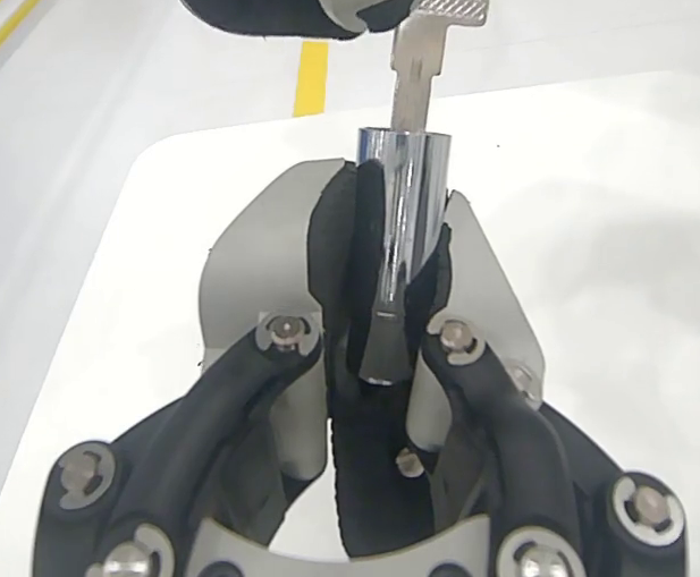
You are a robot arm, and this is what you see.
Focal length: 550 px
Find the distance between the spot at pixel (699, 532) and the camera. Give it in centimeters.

about 29.9 cm

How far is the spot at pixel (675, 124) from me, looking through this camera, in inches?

about 18.5 in

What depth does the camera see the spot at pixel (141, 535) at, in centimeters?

about 6.5 cm

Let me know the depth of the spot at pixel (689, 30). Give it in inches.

about 63.9 in

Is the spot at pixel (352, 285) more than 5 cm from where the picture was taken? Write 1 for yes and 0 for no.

1

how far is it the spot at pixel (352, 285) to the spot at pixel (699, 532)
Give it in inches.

about 11.7 in

